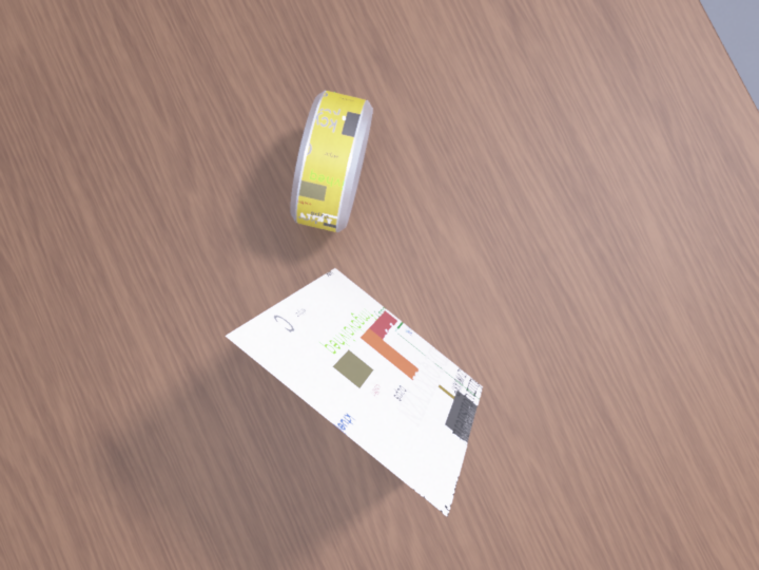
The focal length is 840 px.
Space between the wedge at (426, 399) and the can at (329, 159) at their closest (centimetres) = 2.8 centimeters
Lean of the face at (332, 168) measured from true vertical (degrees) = 71 degrees
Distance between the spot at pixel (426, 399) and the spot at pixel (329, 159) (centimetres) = 14.9 centimeters
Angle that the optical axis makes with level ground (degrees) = 82 degrees
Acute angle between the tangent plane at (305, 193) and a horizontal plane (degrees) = 46 degrees
